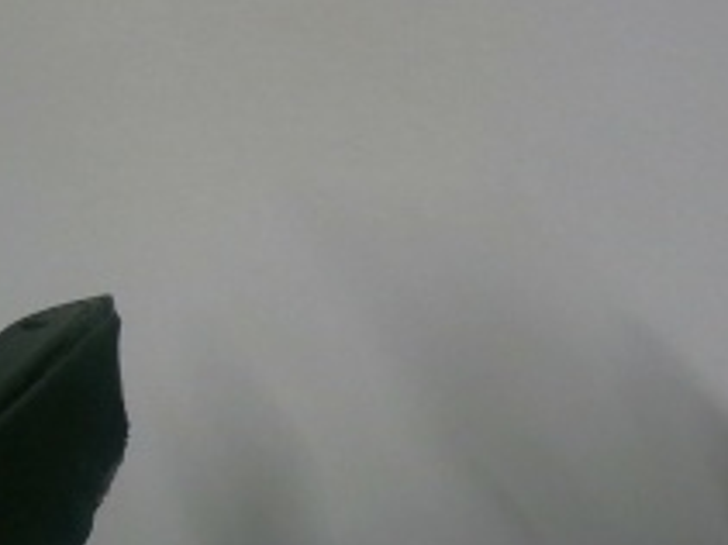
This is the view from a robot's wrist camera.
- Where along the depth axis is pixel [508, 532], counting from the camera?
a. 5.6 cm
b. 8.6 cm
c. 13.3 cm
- c
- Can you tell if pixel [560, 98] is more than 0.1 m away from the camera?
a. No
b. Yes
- b
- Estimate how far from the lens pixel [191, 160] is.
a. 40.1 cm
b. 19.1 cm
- b
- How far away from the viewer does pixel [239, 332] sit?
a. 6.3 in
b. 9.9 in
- a
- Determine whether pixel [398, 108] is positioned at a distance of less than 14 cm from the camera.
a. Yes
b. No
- b
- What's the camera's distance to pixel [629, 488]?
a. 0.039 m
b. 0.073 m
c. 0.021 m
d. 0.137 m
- d
